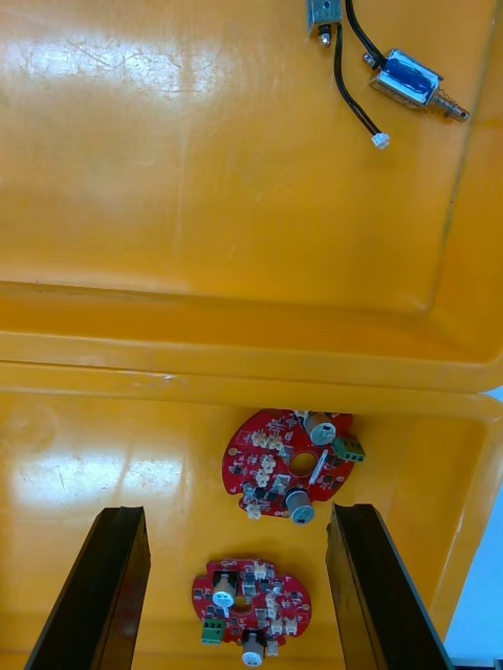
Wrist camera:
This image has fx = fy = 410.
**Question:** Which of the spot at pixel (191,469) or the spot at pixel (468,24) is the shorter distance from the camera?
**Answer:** spot at pixel (468,24)

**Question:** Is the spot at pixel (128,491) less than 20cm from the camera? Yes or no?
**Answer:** No.

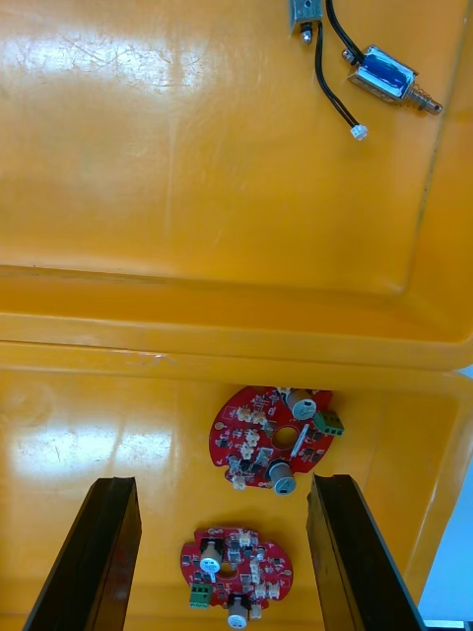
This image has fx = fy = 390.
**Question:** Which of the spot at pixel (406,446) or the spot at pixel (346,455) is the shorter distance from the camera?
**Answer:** spot at pixel (406,446)

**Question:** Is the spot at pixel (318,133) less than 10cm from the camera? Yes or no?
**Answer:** No.

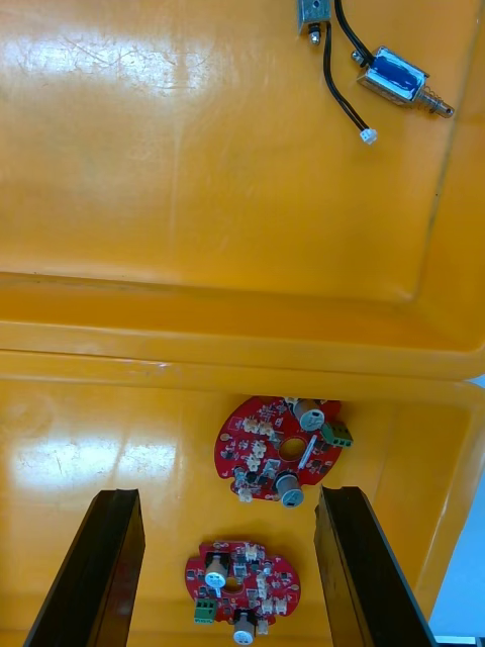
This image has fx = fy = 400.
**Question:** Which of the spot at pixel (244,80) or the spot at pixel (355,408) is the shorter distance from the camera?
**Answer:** spot at pixel (244,80)

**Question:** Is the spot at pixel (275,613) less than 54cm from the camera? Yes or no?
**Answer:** Yes.

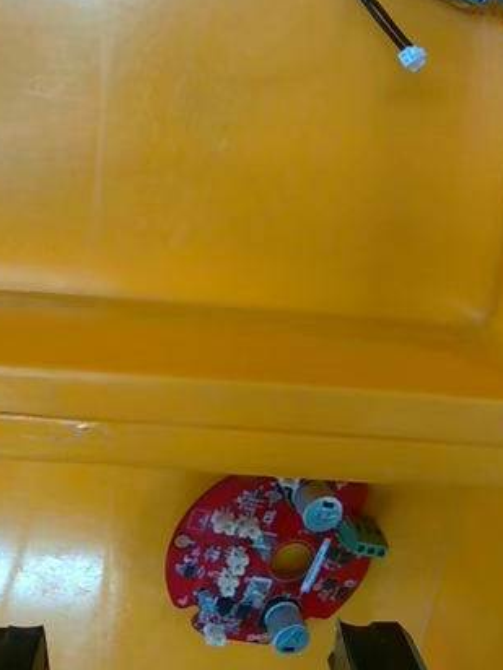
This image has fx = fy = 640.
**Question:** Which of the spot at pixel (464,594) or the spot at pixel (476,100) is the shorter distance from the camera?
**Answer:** spot at pixel (476,100)

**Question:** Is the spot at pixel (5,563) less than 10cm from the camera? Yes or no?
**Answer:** No.

